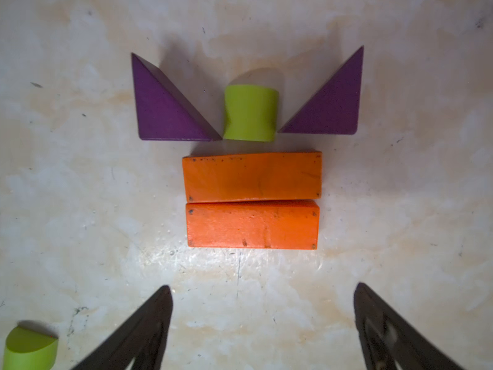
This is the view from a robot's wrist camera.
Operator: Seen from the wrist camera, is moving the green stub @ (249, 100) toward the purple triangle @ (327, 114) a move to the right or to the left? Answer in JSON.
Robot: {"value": "right"}
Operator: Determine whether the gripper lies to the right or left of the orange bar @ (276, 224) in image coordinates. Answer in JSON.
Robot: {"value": "left"}
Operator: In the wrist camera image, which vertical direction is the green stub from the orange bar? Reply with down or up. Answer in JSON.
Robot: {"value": "up"}
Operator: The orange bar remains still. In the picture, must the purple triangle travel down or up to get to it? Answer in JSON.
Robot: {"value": "down"}
